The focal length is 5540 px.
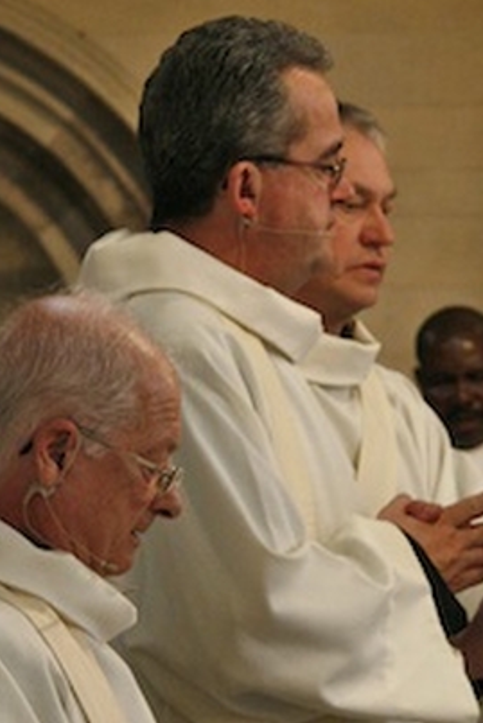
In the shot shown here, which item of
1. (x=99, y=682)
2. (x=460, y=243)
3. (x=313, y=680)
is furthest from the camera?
(x=460, y=243)

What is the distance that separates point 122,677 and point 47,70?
45.9 ft

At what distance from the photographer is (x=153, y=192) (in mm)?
8495

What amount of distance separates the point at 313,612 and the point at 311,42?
100 centimetres

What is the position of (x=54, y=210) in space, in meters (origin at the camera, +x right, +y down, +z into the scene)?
(-0.69, -0.56, 20.61)

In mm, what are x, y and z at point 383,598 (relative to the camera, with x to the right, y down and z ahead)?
(200, 335, 7824)

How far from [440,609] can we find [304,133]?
0.73m

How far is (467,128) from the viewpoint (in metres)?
20.1

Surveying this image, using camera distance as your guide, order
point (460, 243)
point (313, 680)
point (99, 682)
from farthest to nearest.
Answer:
1. point (460, 243)
2. point (313, 680)
3. point (99, 682)

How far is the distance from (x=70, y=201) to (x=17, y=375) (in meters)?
14.4

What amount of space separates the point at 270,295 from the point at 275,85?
12.3 inches

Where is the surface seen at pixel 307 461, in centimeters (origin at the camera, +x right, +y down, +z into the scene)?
(10, 15, 829)

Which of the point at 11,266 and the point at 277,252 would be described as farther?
the point at 11,266

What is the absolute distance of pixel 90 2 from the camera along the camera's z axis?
2025 centimetres

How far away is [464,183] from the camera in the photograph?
20.0 meters

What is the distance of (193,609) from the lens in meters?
7.83

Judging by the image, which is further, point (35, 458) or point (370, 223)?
point (370, 223)

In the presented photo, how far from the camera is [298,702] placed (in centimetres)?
778

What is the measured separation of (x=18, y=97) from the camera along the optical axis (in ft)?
66.9

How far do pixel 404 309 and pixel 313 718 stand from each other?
12.0m

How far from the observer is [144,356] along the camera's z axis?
6.29 m

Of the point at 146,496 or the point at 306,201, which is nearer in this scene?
the point at 146,496

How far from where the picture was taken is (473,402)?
52.0 feet
